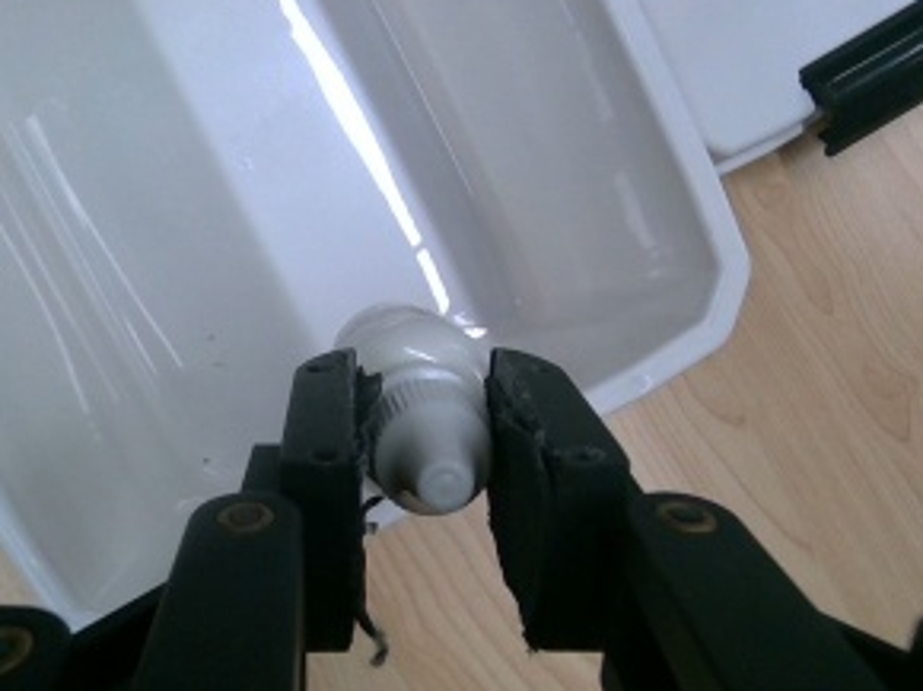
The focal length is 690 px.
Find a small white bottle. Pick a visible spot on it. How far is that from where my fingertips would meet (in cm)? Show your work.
Where the fingertips would meet: pixel (422, 412), depth ≈ 11.2 cm
Small white bottle: pixel (428, 415), depth ≈ 9.5 cm
Forward = object depth - fingertip depth = 9.5 - 11.2 = -1.7 cm
Right of the fingertips ≈ -0.1 cm
Down from the fingertips ≈ -0.1 cm
Distance = √(forward² + right² + down²) = √((-1.7)² + (-0.1)² + (-0.1)²) = 1.7 cm
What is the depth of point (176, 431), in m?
0.28
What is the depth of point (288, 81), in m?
0.27
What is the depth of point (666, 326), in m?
0.17
